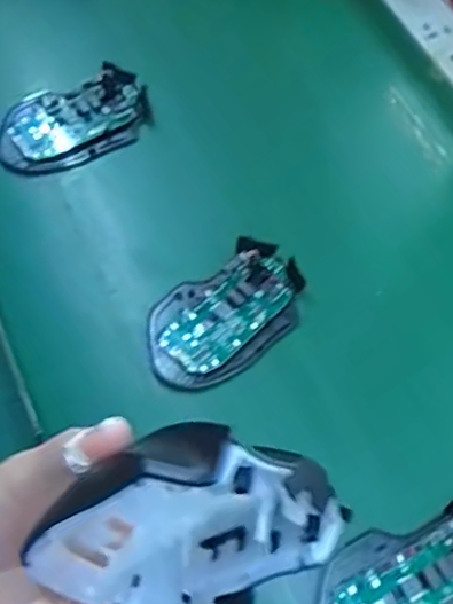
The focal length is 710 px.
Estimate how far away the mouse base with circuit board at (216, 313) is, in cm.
47.1
